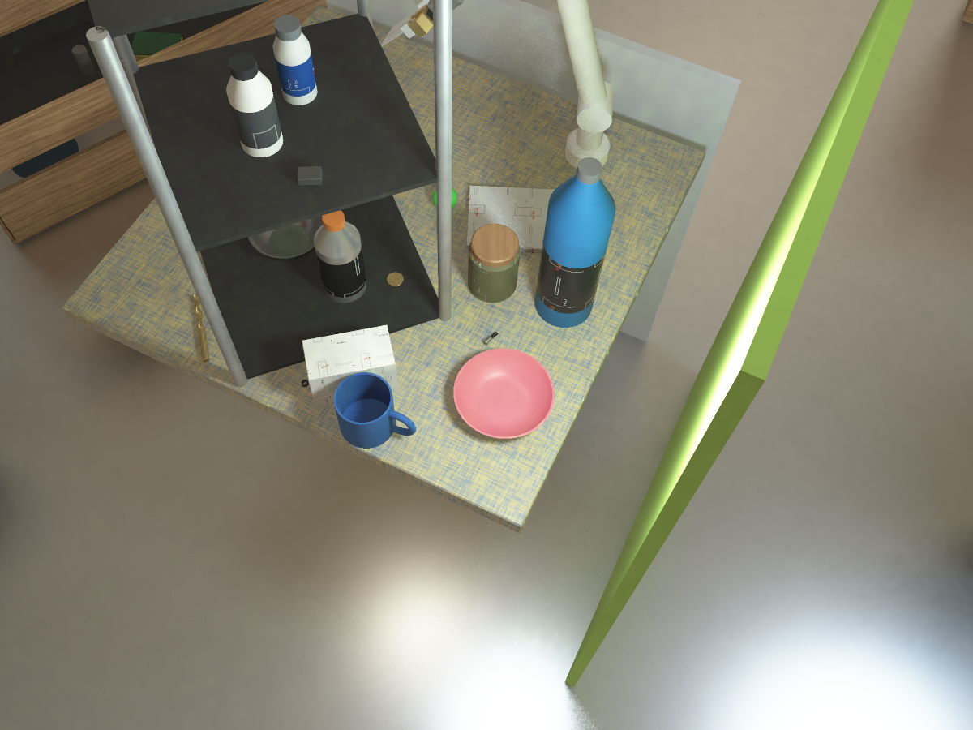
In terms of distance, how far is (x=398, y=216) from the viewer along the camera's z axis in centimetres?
149.6

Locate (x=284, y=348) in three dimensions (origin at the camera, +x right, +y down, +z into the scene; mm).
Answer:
(-293, -24, 1374)

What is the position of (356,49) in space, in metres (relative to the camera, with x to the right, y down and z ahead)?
(-0.170, -0.411, 1.236)

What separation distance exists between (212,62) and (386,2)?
58.3 cm

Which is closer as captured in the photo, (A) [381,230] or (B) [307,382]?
(B) [307,382]

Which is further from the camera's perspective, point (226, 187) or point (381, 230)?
point (381, 230)

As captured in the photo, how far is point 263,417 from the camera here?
2084mm

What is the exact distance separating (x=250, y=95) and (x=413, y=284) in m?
0.442

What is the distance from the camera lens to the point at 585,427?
2.099 m

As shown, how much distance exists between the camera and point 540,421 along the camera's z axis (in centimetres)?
130.8

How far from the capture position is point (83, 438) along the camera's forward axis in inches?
80.54

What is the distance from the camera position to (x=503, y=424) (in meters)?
1.331

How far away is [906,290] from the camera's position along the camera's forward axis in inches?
90.76

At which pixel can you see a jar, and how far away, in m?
(493, 263), 1.341 m

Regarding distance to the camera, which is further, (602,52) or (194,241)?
(602,52)

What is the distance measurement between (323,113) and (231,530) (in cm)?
106.7

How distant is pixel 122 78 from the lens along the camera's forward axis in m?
0.841

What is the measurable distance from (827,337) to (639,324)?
0.461m
